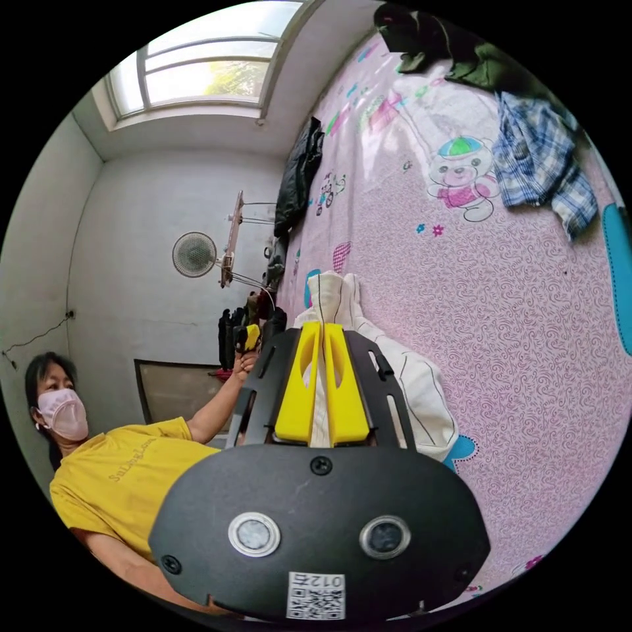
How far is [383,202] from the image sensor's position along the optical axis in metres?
0.282

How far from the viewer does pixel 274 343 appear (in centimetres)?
9.7

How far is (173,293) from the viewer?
4.773 feet

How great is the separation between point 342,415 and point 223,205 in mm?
2167

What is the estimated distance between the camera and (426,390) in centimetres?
15.0

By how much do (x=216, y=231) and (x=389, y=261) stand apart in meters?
1.885

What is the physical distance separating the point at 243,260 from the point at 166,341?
1.151 metres

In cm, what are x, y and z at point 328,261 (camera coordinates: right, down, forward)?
(2.8, -17.2, 49.2)

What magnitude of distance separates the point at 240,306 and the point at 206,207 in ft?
3.661

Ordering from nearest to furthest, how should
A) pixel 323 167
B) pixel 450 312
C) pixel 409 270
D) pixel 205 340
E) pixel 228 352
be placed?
pixel 450 312
pixel 409 270
pixel 323 167
pixel 228 352
pixel 205 340

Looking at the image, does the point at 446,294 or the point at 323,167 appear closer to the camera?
the point at 446,294

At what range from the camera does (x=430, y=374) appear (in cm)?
15.7

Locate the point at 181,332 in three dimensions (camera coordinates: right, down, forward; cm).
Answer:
(-135.2, 9.0, 154.2)

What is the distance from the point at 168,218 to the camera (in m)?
1.321

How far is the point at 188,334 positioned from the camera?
1.575 meters

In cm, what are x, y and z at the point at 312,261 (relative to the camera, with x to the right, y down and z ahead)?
(-1.9, -21.4, 61.2)

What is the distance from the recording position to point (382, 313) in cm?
28.1

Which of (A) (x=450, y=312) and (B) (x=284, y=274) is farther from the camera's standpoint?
(B) (x=284, y=274)

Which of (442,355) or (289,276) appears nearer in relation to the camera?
(442,355)

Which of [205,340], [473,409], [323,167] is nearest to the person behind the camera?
[473,409]

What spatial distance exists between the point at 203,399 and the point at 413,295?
7.404ft

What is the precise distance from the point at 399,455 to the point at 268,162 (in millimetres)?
2581

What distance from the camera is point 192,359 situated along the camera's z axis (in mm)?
1628
